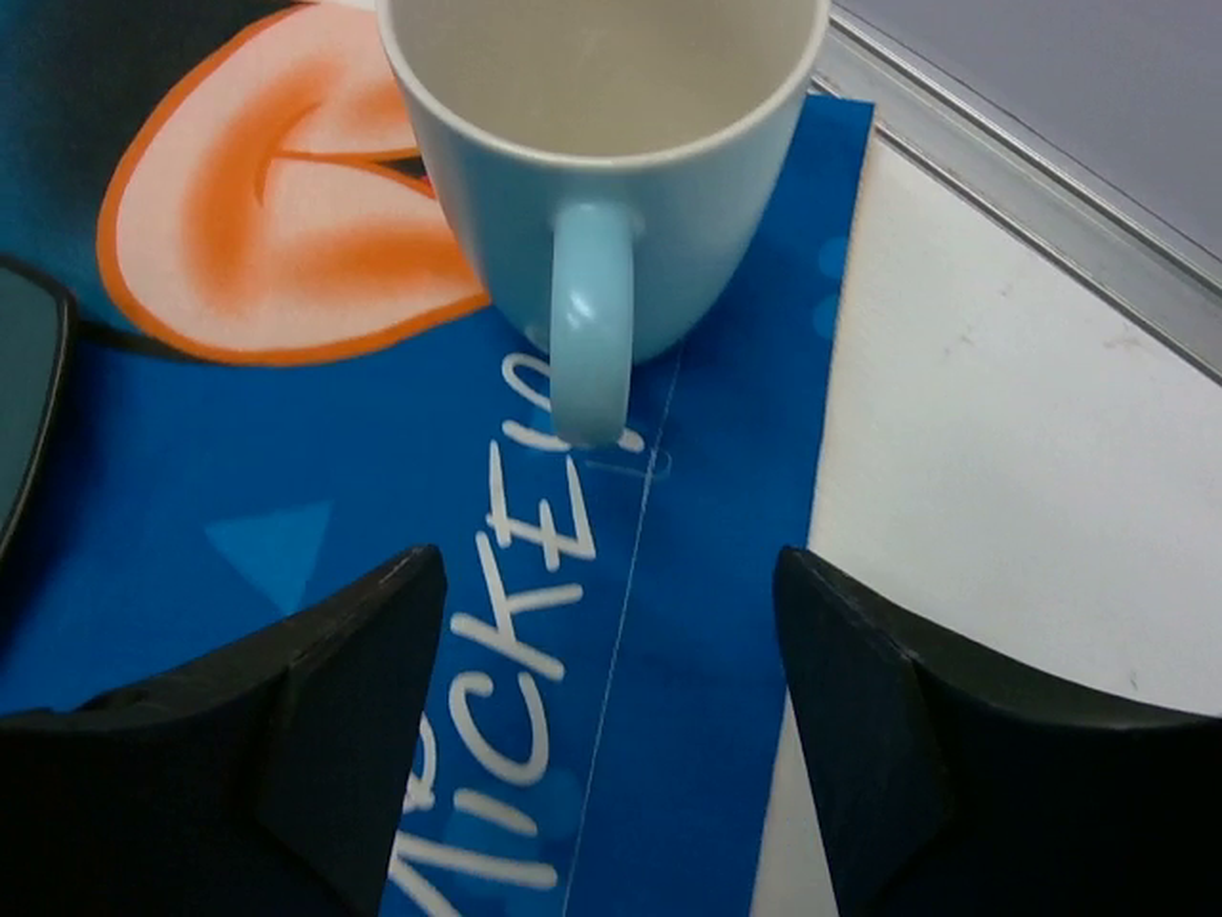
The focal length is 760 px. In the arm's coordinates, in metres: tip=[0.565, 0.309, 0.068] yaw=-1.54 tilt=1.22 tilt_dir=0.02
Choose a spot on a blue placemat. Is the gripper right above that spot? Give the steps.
Blue placemat: pixel (709, 631)
Spot straight below the gripper: (601, 605)
Error right in the picture ~ 0.028 m
Error up in the picture ~ -0.007 m
Picture right, in the arm's axes = (cos(yaw), sin(yaw)) = (cos(-1.54), sin(-1.54)) = (0.031, -1.000)
Picture up, in the arm's axes = (-sin(yaw), cos(yaw)) = (1.000, 0.031)
Move = error right * picture right + error up * picture up = 0.028 * (0.031, -1.000) + (-0.007) * (1.000, 0.031) = (-0.006, -0.028) m
Goal = tip + move = (0.565, 0.309) + (-0.006, -0.028) = (0.559, 0.281) m
Distance to move = sqrt((-0.006)**2 + (-0.028)**2) = 0.029 m
Lined up (within 0.02 m)? 0.029 >= 0.02, so no
